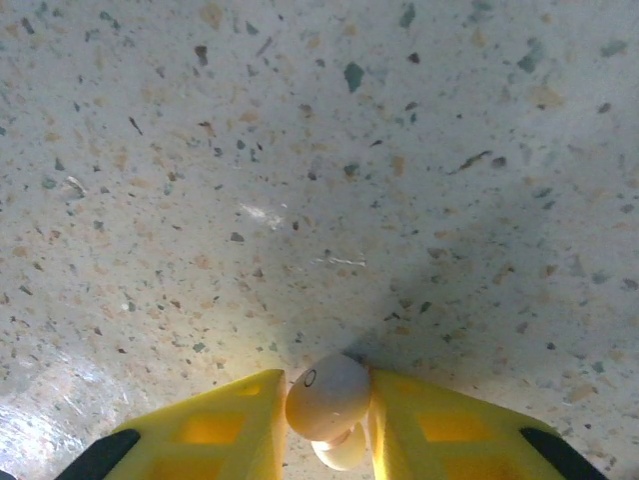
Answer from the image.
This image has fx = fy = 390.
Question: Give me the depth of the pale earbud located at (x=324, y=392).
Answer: Looks like 8.1 centimeters.

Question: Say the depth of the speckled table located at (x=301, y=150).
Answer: Approximately 7.3 centimeters.

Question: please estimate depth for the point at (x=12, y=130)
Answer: About 8.7 centimeters.

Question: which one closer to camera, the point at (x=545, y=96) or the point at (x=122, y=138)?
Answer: The closer one is the point at (x=545, y=96).

